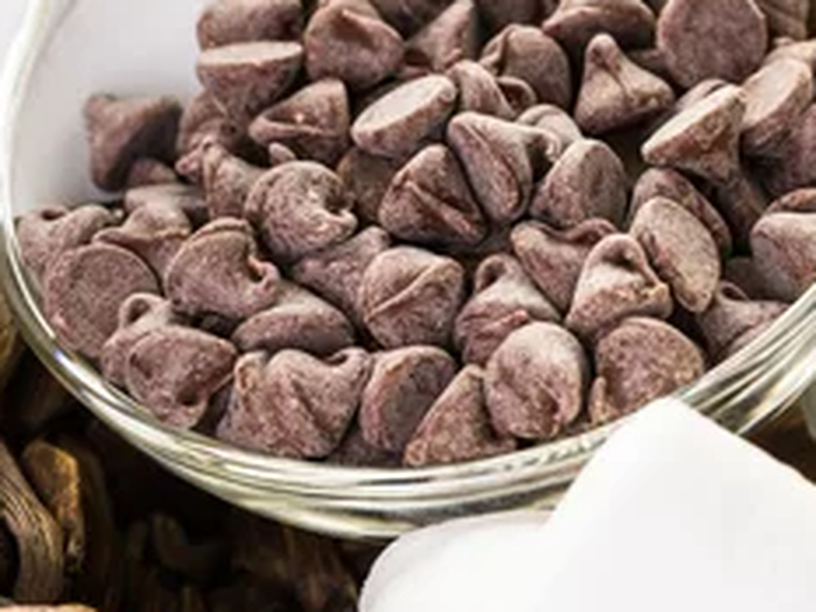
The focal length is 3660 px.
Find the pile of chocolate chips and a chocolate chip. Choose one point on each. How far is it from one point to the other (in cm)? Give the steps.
Pile of chocolate chips: at (460, 187), depth ≈ 32.5 cm
Chocolate chip: at (295, 403), depth ≈ 31.6 cm
Gap across the image ≈ 2.4 cm
Depth gap = 32.5 - 31.6 = 0.9 cm
Straight-line distance = √(gap across the image² + depth gap²) = √(2.4² + 0.9²) = 2.6 cm
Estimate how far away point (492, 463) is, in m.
0.308
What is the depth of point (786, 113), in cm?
32.5
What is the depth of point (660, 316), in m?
0.314
